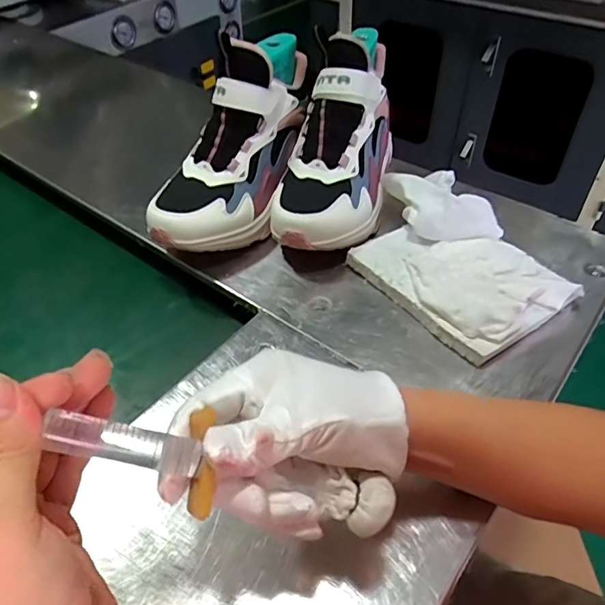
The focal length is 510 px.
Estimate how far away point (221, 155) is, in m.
0.443
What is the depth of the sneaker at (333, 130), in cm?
50.6
